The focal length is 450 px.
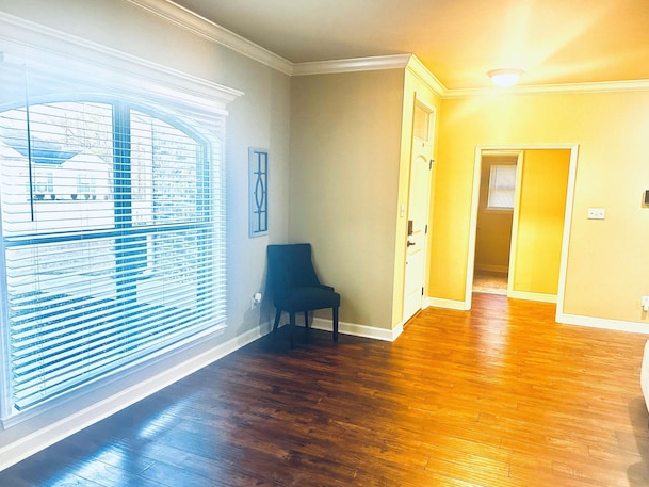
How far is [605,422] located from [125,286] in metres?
3.23

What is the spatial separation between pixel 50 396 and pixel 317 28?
297cm

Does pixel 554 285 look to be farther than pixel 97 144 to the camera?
Yes

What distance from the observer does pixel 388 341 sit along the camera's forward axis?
4.37 meters

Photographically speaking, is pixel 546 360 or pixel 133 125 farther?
pixel 546 360

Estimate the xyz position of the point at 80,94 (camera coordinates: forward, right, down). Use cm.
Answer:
(252, -135, -83)

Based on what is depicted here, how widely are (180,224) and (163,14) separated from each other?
1.41 metres

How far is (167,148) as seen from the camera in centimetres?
317

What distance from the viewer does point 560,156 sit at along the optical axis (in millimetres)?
5955

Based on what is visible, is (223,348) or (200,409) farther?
(223,348)

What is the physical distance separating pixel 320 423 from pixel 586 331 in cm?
350

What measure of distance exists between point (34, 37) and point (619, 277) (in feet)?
18.0

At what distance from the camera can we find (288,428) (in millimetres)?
2734

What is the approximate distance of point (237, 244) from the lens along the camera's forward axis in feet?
12.9

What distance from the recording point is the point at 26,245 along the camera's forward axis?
2.32m

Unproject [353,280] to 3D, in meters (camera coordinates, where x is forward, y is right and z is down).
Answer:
(4.51, 0.29, 0.37)

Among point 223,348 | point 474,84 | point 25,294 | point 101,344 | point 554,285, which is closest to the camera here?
point 25,294

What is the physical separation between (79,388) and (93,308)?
466mm

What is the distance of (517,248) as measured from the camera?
6.25 m

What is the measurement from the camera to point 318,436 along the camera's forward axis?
2658 mm

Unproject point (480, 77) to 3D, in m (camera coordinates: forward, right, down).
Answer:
(4.65, 1.60, -1.71)

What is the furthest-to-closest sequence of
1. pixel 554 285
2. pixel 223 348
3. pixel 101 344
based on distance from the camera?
1. pixel 554 285
2. pixel 223 348
3. pixel 101 344

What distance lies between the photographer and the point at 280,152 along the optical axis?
4.51 metres
